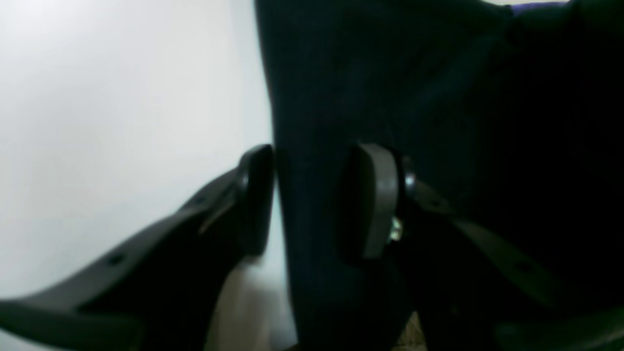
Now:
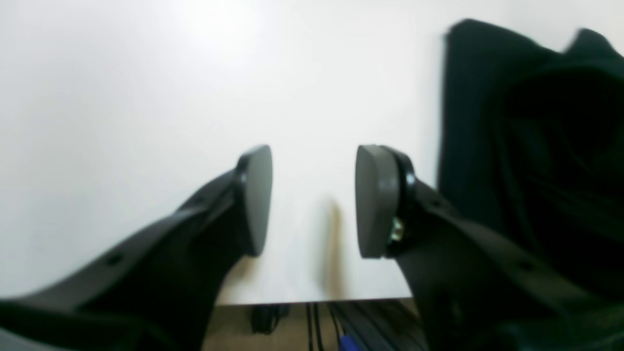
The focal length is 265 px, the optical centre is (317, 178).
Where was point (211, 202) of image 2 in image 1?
on the gripper
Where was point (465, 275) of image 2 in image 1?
on the gripper
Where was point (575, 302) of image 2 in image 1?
on the gripper
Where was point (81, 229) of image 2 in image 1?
out of view
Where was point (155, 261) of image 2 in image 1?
on the gripper
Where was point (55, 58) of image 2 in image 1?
out of view
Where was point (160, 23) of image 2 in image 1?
out of view
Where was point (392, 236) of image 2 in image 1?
on the gripper
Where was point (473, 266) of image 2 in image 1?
on the gripper
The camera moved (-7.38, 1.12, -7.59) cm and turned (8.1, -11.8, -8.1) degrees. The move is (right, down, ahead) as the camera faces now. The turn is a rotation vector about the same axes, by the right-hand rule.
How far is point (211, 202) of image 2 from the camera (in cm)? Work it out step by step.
Same point in image 1: it moves with the camera, so can't triangulate
Estimated depth ~ 8.1 cm
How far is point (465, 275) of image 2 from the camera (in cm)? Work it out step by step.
Same point in image 1: it moves with the camera, so can't triangulate
Estimated depth ~ 6.6 cm
